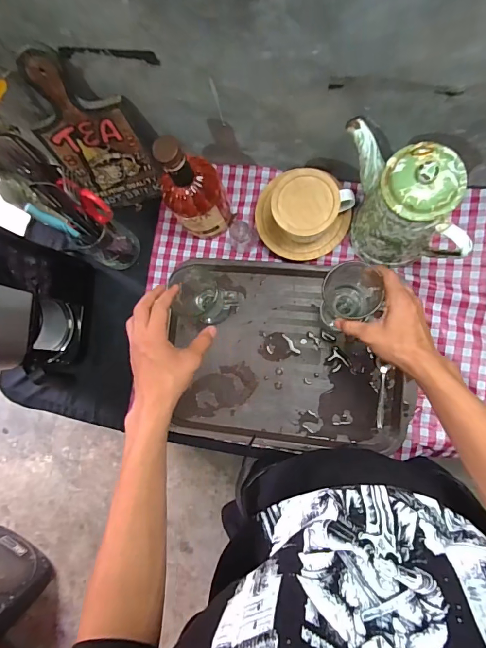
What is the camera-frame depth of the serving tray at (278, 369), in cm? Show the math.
Opposite edges: (176, 406), (415, 406)
Physical span across the view ≈ 40.7 cm
Span in the image = 415 - 176 = 239 px
Focal length ≈ 380 px
Depth = focal length × physical span / span in the image = 380 × 40.7 / 239 = 64.7 cm
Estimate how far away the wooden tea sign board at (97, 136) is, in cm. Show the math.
Opposite edges: (17, 54), (158, 195)
Physical span across the view ≈ 30.2 cm
Span in the image = √((158 - 17)² + (195 - 54)²) = 199 px
Depth = focal length × physical span / span in the image = 380 × 30.2 / 199 = 57.7 cm
